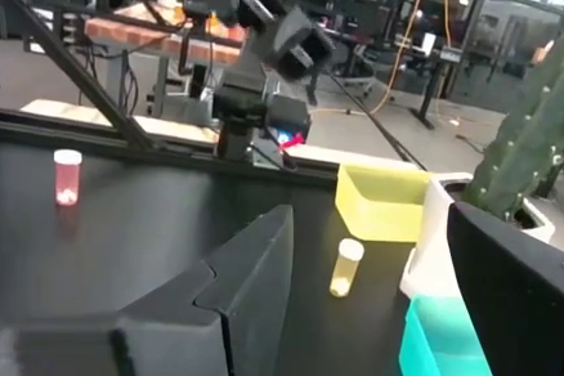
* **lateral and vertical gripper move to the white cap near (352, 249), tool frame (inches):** right 0.1 / down 7.8
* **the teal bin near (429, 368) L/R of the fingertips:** right
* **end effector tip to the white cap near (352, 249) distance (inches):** 13.9
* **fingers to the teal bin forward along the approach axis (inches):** 6.1
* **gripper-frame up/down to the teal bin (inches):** down 8.7
